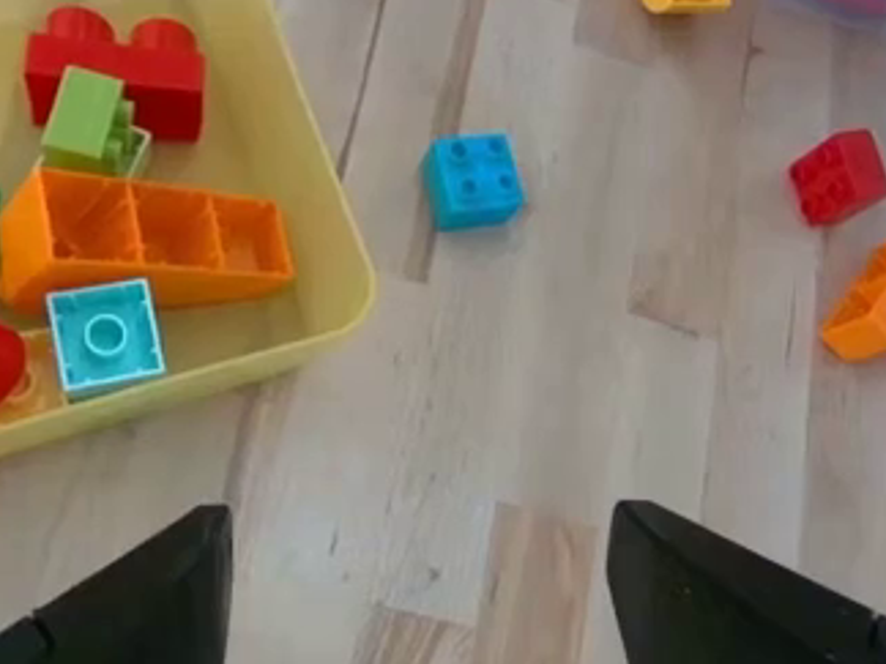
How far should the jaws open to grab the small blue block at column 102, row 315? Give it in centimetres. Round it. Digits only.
3
